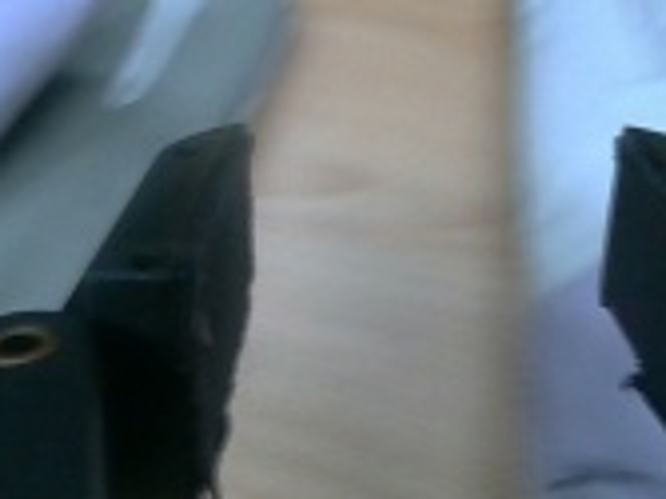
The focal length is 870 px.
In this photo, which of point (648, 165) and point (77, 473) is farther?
point (648, 165)

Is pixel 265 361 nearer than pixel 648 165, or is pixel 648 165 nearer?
pixel 648 165

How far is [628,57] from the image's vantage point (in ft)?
0.650

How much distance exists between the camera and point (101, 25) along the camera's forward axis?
229 mm

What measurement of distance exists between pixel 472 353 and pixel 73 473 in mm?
159

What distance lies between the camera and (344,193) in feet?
0.750

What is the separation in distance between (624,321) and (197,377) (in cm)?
4.9

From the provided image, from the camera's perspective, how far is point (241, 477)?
199 millimetres

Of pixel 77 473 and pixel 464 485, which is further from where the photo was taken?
pixel 464 485

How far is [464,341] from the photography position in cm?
20.9

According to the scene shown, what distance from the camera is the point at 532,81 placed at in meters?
0.209

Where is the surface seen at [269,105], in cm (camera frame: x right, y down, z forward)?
(-1.8, -4.1, 24.3)

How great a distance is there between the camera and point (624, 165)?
0.096 metres

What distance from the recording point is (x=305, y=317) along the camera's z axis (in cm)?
21.4

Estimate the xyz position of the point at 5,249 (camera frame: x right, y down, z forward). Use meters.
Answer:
(-0.072, 0.000, 0.193)

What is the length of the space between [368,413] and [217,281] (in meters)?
0.127

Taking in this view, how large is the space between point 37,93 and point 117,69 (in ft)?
0.068

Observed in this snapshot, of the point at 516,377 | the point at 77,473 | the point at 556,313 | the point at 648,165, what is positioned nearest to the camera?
the point at 77,473

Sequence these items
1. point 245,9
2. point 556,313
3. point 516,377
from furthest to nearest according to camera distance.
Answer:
point 245,9 → point 516,377 → point 556,313

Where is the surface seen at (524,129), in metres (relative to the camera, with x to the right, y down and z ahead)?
(0.046, -0.029, 0.207)

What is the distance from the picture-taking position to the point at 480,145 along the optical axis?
23.3cm

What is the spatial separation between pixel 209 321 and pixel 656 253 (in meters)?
0.046

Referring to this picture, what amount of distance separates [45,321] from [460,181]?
0.167 m
